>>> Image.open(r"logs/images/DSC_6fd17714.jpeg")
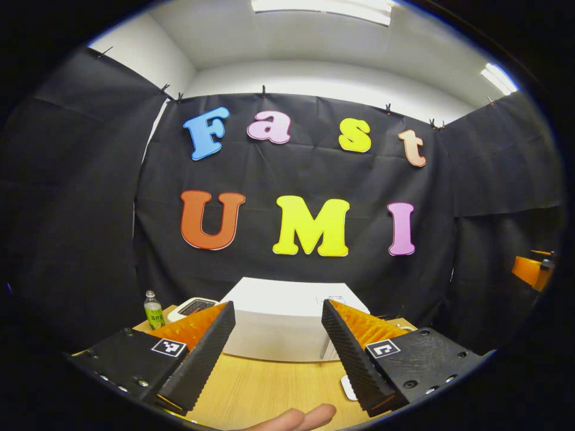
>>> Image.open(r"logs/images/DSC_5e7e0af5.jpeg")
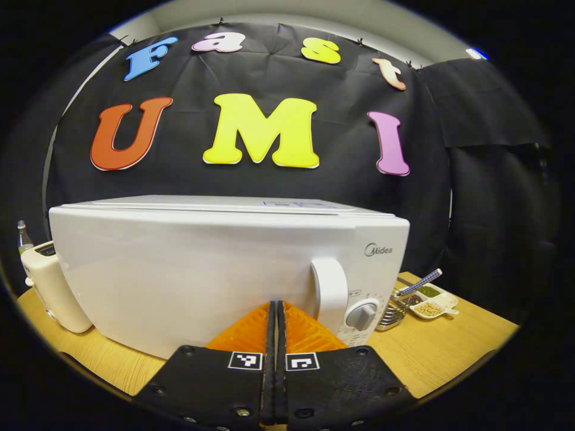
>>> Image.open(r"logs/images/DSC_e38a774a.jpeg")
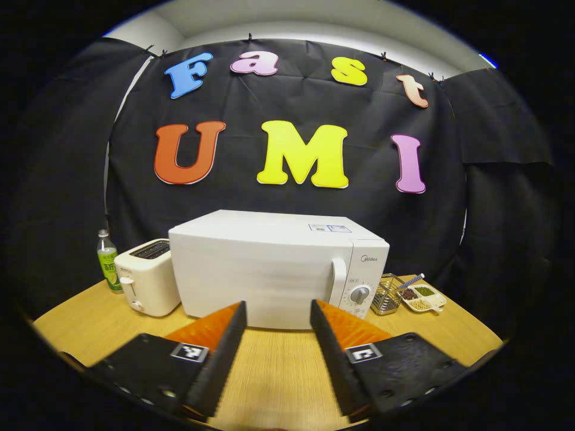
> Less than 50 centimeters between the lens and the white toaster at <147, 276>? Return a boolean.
true
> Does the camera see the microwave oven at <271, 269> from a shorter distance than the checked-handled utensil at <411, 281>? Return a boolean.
true
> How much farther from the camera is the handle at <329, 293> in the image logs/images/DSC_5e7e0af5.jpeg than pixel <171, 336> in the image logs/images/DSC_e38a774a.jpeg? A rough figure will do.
4 centimeters
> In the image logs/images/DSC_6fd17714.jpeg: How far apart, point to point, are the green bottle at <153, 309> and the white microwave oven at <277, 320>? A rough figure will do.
40 centimeters
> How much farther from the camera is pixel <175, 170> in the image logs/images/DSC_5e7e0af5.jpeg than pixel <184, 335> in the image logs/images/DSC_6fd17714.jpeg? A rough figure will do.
40 centimeters
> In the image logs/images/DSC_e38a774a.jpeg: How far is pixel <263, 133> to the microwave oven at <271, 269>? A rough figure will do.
60 centimeters
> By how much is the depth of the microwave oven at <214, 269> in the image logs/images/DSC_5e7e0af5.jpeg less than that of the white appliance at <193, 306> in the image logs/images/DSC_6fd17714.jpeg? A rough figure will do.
38 centimeters
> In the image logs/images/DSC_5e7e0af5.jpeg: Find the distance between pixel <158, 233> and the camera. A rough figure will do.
11 centimeters
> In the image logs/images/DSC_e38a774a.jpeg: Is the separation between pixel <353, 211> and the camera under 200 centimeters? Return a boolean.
true
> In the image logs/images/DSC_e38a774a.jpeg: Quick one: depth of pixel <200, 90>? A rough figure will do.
62 centimeters
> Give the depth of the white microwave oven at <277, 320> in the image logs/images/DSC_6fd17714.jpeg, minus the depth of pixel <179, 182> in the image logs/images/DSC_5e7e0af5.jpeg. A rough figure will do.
-8 centimeters
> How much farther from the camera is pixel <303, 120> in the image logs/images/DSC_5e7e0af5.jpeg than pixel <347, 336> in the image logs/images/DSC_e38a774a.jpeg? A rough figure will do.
48 centimeters
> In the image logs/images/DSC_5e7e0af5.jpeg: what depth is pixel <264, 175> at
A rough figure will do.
54 centimeters
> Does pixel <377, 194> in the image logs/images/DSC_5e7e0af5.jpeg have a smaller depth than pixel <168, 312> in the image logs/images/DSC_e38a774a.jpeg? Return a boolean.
false
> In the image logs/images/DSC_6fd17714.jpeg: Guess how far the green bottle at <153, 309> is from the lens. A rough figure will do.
42 centimeters
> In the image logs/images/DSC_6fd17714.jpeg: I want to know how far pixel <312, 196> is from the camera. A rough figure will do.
87 centimeters
